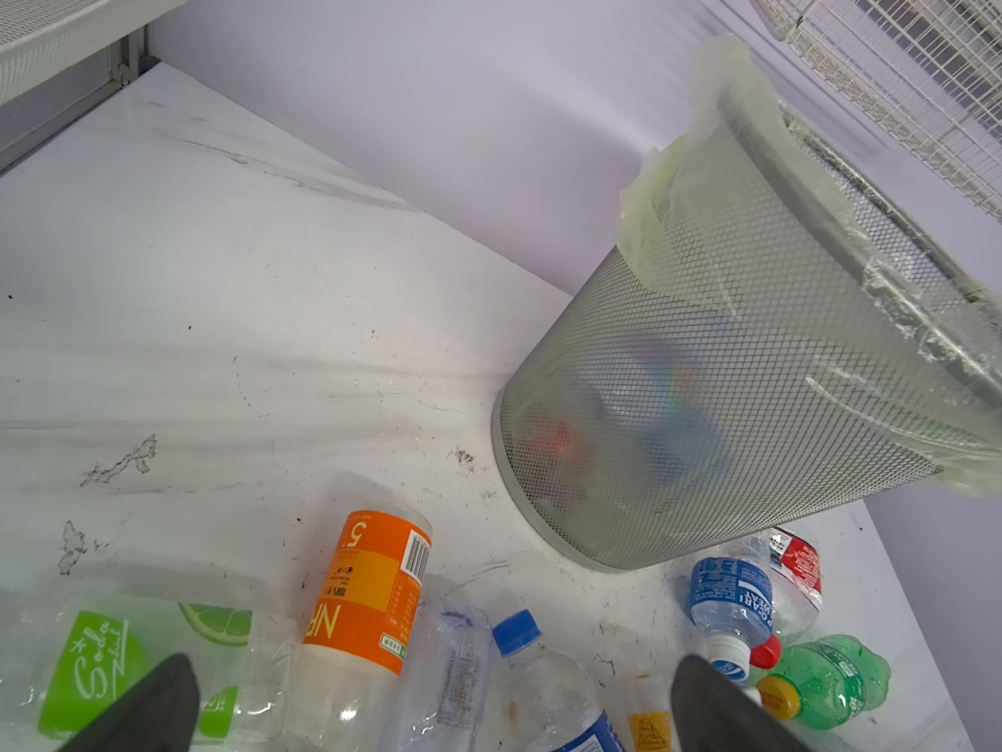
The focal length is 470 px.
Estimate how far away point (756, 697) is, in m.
0.421
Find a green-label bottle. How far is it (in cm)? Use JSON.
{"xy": [92, 670], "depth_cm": 19.5}
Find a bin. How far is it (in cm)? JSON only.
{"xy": [726, 378], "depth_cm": 26.1}
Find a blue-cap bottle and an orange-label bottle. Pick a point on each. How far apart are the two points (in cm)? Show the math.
Blue-cap bottle: at (566, 734), depth: about 28.3 cm
Orange-label bottle: at (373, 592), depth: about 26.4 cm
Difference across the image: about 14.3 cm
Depth difference = 28.3 - 26.4 = 1.9 cm
Distance = sqrt(difference across the image^2 + depth difference^2) = sqrt(14.3^2 + 1.9^2) = 14.4 cm
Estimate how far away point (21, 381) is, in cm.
29.3
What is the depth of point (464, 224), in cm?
62.3
